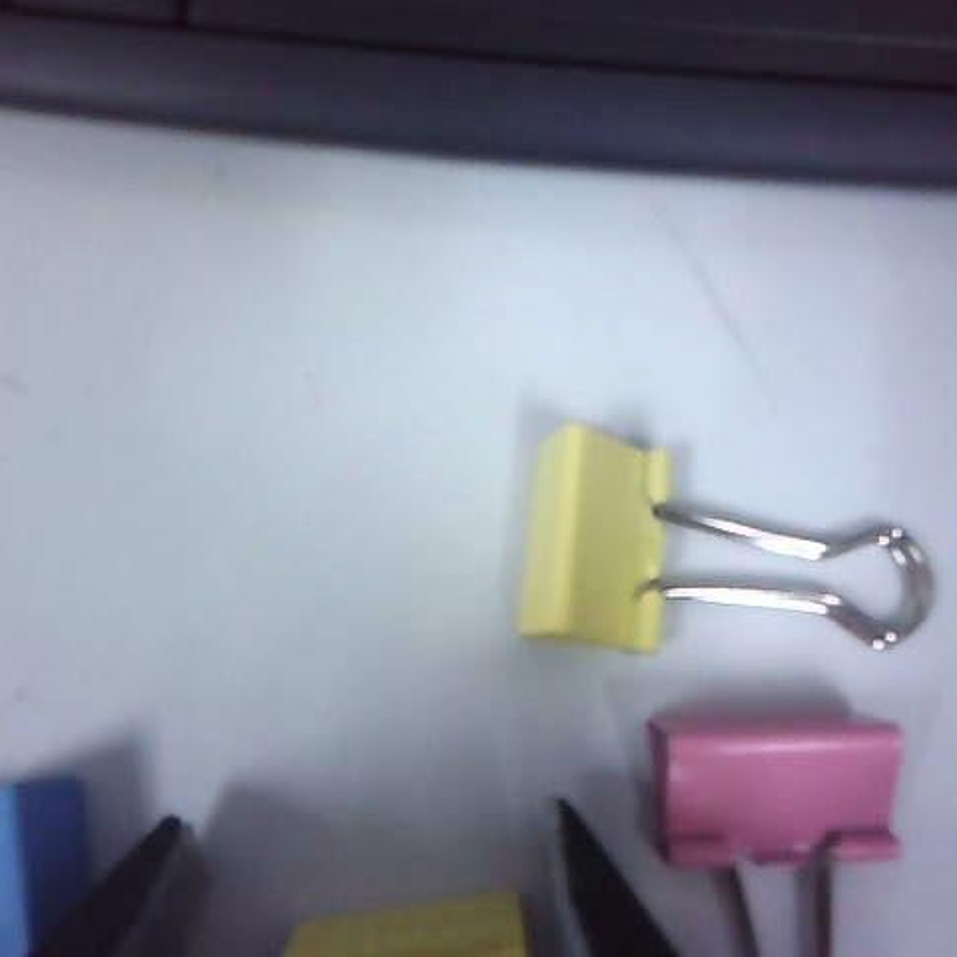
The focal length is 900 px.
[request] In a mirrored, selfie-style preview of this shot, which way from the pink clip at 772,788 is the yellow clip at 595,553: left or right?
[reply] right
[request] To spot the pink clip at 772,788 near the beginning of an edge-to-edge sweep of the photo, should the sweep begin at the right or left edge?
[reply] right
